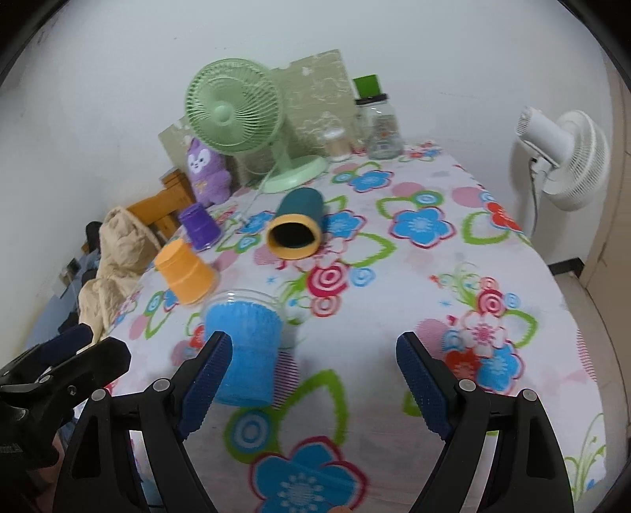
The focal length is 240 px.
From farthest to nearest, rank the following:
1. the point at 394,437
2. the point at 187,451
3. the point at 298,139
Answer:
the point at 298,139, the point at 187,451, the point at 394,437

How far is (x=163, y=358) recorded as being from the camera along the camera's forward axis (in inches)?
10.05

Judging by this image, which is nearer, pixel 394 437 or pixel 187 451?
pixel 394 437

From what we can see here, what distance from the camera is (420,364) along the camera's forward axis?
0.279 ft

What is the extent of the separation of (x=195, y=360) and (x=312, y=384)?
11.7 cm

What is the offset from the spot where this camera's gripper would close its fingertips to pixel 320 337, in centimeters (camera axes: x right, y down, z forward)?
(0.6, 2.3, 8.1)

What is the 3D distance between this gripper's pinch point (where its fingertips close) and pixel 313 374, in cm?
7.4

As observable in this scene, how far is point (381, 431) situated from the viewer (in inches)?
5.27

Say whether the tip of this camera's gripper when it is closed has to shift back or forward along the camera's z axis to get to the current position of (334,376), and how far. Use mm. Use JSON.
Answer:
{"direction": "forward", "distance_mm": 49}

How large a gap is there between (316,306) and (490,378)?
17.2 centimetres

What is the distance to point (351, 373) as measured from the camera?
175mm

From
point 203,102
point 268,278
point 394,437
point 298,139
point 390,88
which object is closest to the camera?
point 394,437

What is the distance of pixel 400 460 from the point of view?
0.11 metres

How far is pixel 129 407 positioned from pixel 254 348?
0.362ft

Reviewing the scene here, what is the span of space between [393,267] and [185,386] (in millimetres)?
218

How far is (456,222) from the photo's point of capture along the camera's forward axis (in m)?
0.25

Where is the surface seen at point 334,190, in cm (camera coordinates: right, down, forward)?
(3.9, -14.6, 42.3)

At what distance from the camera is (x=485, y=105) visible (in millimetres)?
419

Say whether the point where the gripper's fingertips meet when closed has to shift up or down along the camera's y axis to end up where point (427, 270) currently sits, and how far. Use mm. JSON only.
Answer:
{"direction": "up", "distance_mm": 36}

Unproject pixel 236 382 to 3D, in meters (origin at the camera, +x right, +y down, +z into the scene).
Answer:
(-0.053, 0.076, 0.148)

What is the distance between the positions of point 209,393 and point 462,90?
2.476 feet

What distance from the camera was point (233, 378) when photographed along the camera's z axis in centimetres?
15.0

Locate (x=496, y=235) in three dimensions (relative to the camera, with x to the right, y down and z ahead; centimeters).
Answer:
(20.7, -4.0, 21.6)

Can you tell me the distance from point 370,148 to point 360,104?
0.335ft

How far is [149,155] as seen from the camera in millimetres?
629

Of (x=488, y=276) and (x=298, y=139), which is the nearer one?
(x=488, y=276)

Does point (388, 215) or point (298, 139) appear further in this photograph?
point (298, 139)
